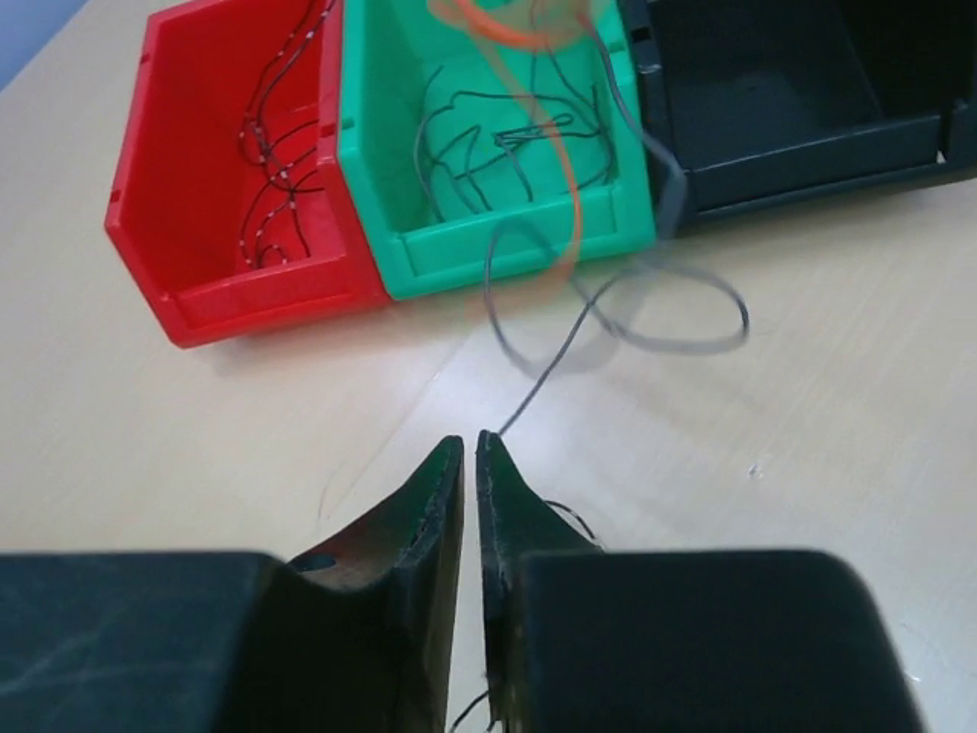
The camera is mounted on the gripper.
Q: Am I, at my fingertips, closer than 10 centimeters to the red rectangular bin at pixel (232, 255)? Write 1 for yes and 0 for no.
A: 0
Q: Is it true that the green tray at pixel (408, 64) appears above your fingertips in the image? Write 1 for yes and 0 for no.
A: 1
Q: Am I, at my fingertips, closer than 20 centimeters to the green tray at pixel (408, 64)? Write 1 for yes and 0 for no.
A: 0
